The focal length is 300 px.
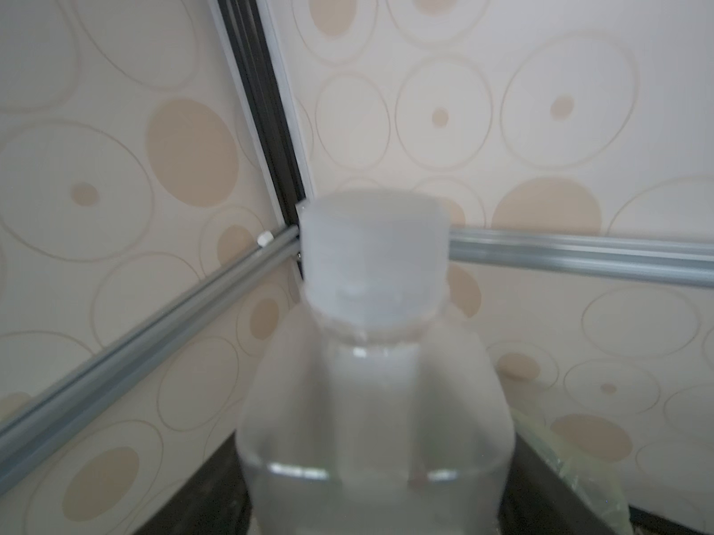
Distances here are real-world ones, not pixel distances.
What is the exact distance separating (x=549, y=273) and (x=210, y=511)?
38.8 centimetres

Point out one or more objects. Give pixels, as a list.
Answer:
- white-capped clear bottle [376, 370]

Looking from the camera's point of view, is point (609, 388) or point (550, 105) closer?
point (550, 105)

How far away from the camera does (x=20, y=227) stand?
236 mm

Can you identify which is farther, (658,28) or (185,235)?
(185,235)

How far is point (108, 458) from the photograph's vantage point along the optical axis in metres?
0.303

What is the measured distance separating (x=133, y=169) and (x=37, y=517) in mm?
286

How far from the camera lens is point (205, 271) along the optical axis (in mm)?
371

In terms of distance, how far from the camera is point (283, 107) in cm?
39.8

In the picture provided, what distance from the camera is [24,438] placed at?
22.8 cm

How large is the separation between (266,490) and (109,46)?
0.355 meters

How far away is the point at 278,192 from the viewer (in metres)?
0.441

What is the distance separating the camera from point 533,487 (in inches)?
2.66

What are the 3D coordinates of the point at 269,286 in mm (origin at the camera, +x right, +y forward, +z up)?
(-132, 466, -26)

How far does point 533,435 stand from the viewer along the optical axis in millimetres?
286

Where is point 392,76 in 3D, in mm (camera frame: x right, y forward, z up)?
(38, 319, 192)

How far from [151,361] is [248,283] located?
128mm

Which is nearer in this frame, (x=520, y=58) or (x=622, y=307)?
(x=520, y=58)
